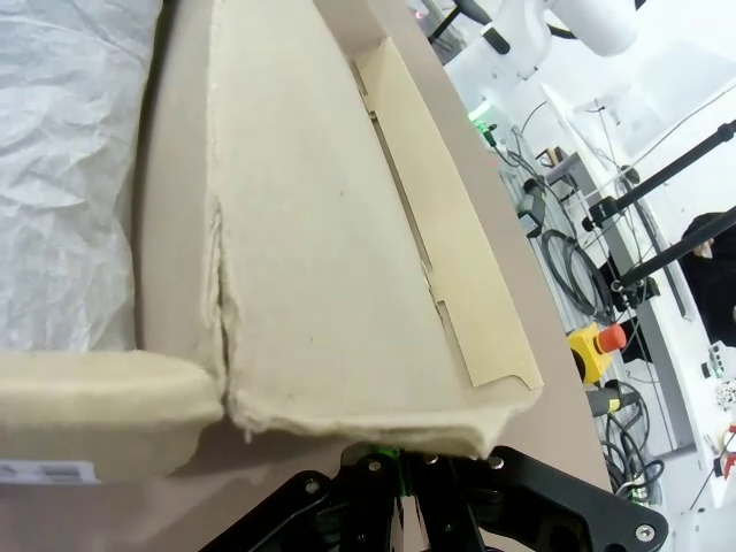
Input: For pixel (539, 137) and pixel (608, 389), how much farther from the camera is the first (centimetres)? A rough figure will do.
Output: around 44 cm
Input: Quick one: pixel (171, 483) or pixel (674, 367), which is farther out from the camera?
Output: pixel (674, 367)
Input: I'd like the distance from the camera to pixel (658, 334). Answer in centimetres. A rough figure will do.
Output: around 75 cm
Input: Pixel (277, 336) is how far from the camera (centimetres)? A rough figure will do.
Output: around 6 cm
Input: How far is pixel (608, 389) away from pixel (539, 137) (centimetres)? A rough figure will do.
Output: around 73 cm
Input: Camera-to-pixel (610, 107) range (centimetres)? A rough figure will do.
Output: around 97 cm
